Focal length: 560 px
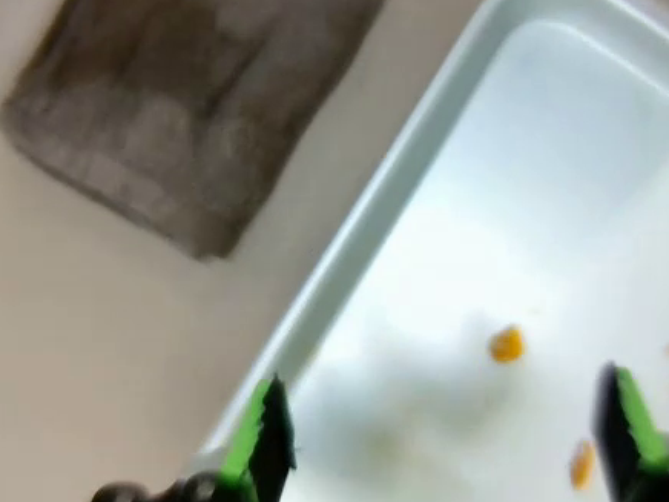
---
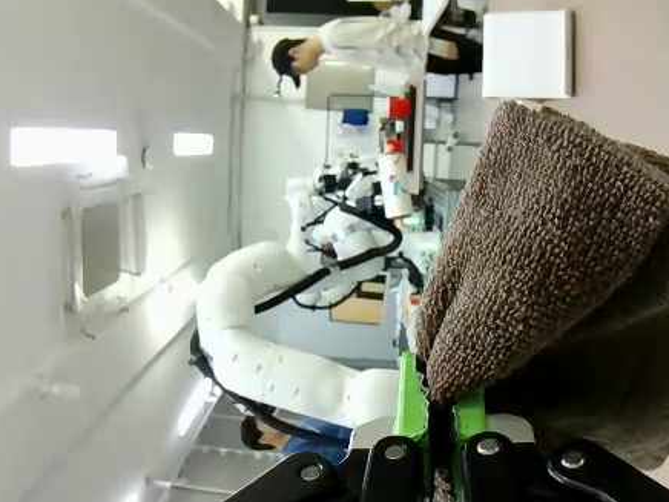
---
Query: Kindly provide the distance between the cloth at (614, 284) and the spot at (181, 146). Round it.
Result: About 423 cm.
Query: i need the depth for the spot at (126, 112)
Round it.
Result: About 315 cm.
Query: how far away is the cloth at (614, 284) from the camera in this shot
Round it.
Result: About 10 cm.
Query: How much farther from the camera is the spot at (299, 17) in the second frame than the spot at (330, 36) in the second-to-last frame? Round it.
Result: 477 cm.
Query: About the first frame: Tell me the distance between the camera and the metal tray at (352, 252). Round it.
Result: About 24 cm.
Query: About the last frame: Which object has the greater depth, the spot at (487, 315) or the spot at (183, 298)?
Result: The spot at (183, 298).
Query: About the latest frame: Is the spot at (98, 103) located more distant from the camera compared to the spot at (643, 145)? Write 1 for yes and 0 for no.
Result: 1
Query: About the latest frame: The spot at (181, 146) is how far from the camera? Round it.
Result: About 408 cm.
